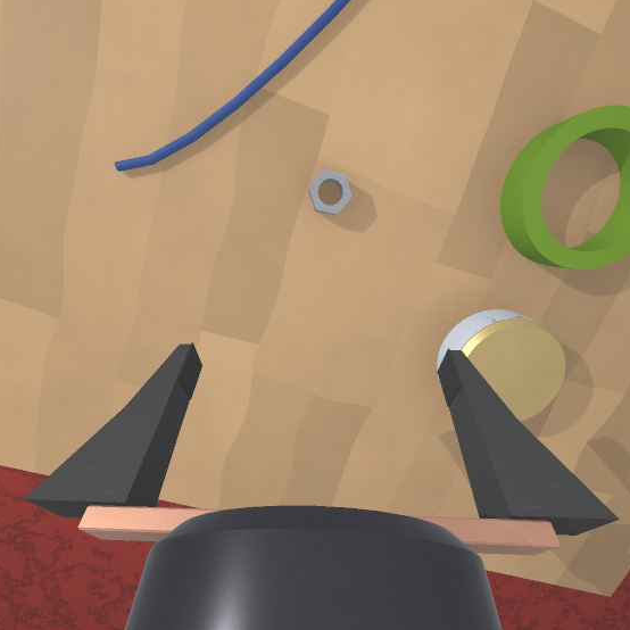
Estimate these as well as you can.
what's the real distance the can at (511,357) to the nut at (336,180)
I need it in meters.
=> 0.172 meters.
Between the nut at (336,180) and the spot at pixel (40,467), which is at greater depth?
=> The spot at pixel (40,467).
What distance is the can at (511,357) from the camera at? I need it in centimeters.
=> 22.5 centimeters.
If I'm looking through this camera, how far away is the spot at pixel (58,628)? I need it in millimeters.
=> 1527 millimeters.
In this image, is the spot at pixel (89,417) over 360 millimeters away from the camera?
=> No.
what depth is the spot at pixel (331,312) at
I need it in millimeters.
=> 246 millimeters.
